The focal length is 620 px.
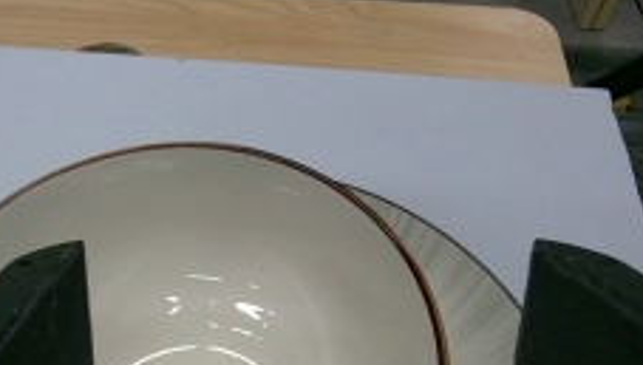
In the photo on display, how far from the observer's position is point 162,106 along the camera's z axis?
0.281 metres

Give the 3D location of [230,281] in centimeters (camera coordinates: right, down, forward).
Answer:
(-2.6, 2.8, 17.2)

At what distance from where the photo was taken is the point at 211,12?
37.3cm

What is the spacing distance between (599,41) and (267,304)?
4.612ft

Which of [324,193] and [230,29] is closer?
[324,193]

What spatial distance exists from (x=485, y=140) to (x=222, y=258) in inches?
5.85

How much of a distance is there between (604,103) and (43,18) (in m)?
0.307

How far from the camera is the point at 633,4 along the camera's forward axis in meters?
1.502

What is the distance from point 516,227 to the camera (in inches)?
9.56

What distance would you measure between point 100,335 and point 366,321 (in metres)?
0.075

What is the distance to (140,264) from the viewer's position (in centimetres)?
16.6

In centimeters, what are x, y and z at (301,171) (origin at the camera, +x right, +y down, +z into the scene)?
(-0.5, -0.3, 15.6)

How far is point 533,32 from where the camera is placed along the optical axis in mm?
371

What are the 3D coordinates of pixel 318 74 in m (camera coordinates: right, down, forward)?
(-0.002, -0.051, 0.301)

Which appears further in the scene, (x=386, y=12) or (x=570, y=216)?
(x=386, y=12)

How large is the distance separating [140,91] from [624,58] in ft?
4.281

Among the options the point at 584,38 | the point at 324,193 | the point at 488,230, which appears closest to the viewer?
the point at 324,193

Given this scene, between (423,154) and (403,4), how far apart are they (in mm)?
152

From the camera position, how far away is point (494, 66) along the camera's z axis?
34.9cm

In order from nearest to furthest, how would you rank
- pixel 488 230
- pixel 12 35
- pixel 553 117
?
pixel 488 230
pixel 553 117
pixel 12 35

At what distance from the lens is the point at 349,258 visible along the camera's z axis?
0.153m

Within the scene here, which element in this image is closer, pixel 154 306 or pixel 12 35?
pixel 154 306

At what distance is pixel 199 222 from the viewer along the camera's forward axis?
166 millimetres
